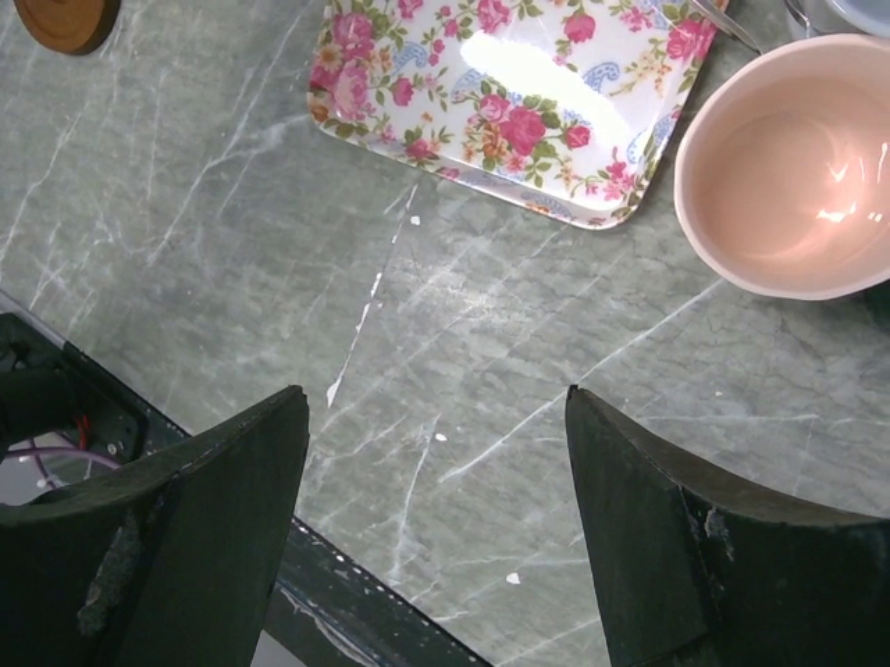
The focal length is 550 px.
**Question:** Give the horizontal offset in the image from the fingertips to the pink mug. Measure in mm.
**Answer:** right: 161

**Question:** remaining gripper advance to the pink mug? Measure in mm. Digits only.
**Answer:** 144

